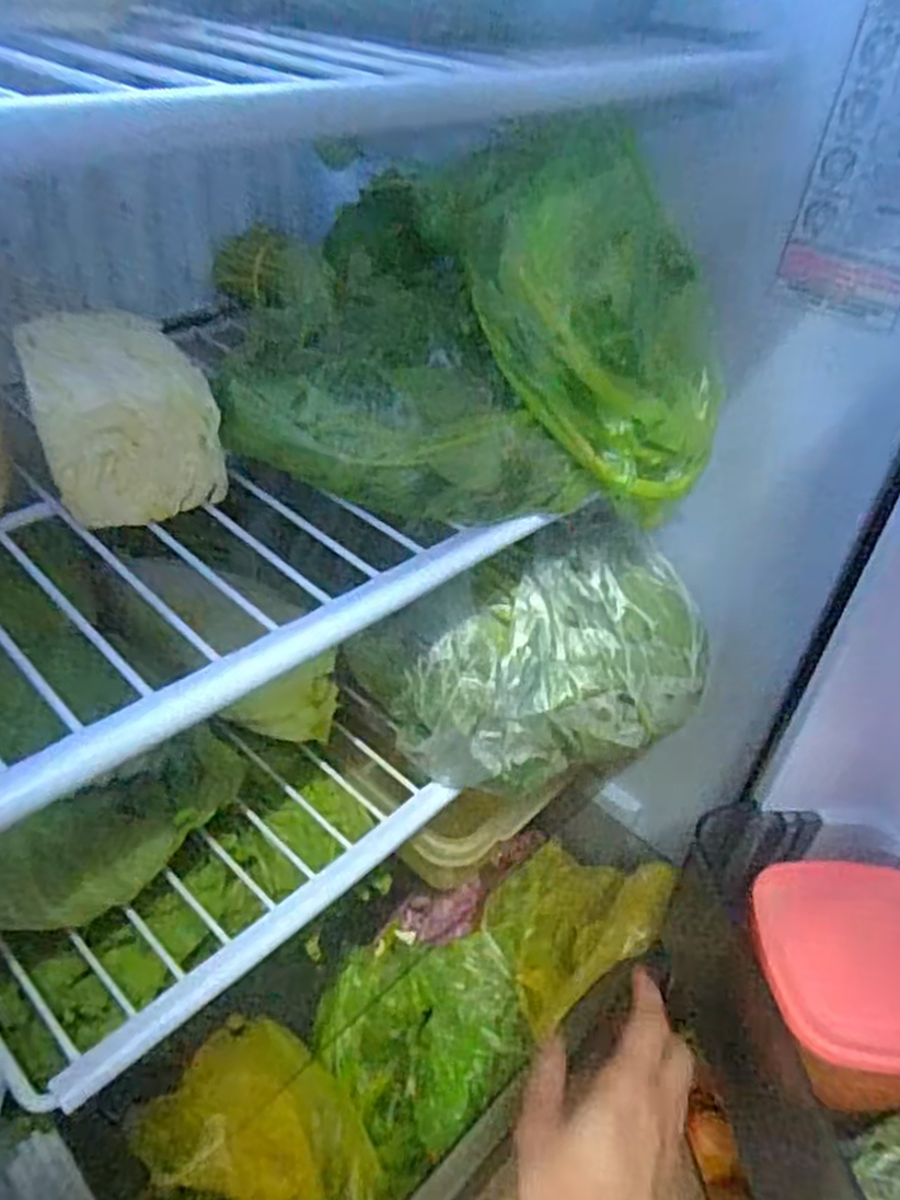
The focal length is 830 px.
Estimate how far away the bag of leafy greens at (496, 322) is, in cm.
40.9
